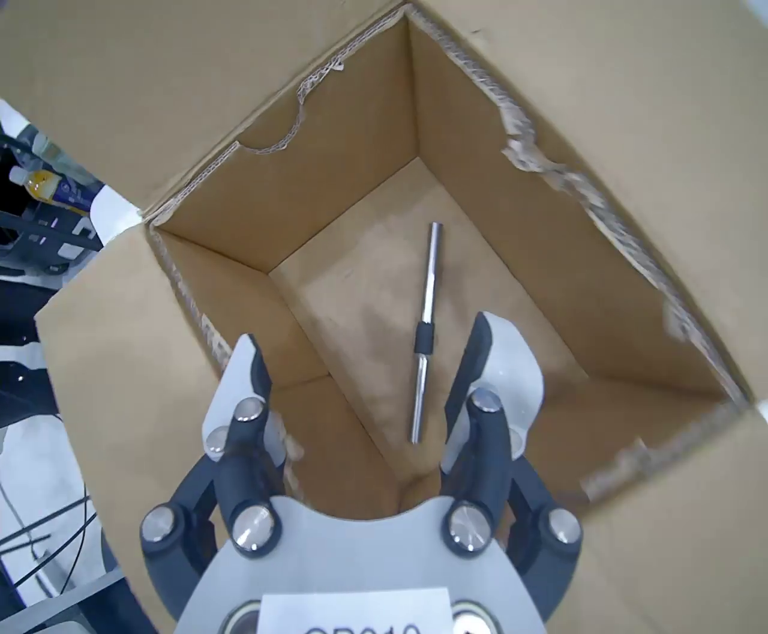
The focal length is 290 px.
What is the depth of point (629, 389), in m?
0.212
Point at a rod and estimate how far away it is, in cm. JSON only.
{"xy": [425, 329], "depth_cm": 30.0}
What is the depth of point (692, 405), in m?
0.150
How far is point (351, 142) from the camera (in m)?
0.253
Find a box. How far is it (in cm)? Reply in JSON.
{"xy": [582, 148], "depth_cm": 15.1}
